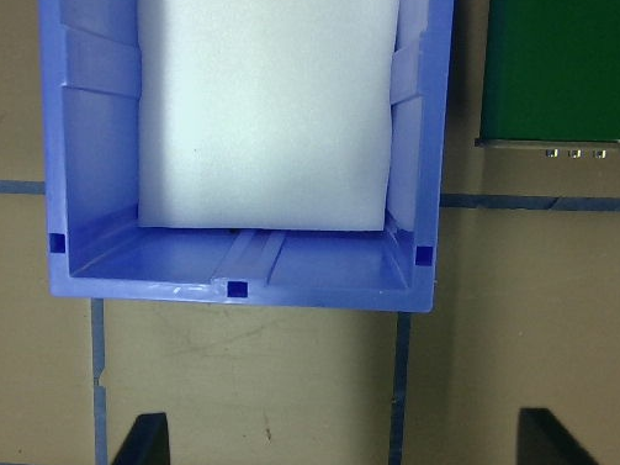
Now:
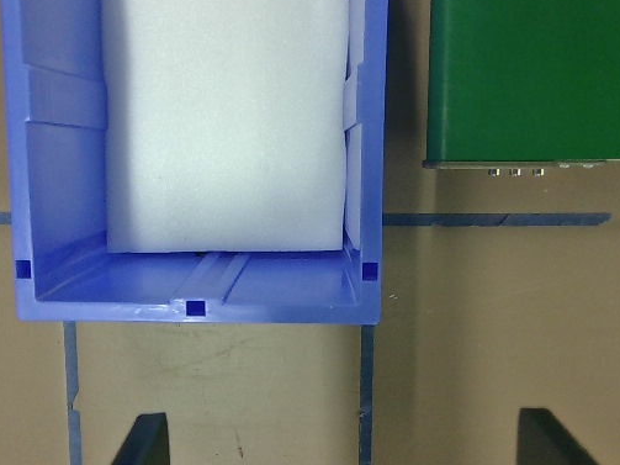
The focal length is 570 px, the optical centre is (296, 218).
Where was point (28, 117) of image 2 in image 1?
[65, 82]
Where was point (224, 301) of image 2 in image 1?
[267, 283]
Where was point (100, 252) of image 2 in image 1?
[131, 226]
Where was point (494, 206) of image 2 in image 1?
[544, 189]
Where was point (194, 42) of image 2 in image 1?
[234, 6]
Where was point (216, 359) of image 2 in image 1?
[246, 339]
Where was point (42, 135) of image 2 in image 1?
[78, 101]
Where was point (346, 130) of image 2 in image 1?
[394, 104]
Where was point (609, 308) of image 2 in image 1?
out of view
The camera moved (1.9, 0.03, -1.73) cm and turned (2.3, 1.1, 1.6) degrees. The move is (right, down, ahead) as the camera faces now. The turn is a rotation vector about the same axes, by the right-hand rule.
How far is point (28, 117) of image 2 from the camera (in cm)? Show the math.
Match in image 1: (65, 82)
Lens distortion: small
With the camera's turn undone = (65, 82) rotated by (-2.3, -1.1, -1.6) degrees = (51, 112)
Shift in x = 51 - 28 = 23 px
Pixels from centre = 51 - 296 = -245 px
Depth = (focal length · move right - pixels from centre · move ahead) / shift = (570 · 1.9 - (-245) · (-1.73)) / 23 = (1083 - 423.85) / 23 = 659.15 / 23 = 28.7 cm
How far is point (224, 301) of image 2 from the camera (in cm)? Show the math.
Match in image 1: (267, 283)
Lens distortion: small
With the camera's turn undone = (267, 283) rotated by (-2.3, -1.1, -1.6) degrees = (258, 307)
Shift in x = 258 - 224 = 34 px
Pixels from centre = 258 - 296 = -38 px
Depth = (focal length · move right - pixels from centre · move ahead) / shift = (570 · 1.9 - (-38) · (-1.73)) / 34 = (1083 - 65.74) / 34 = 1017.26 / 34 = 29.9 cm
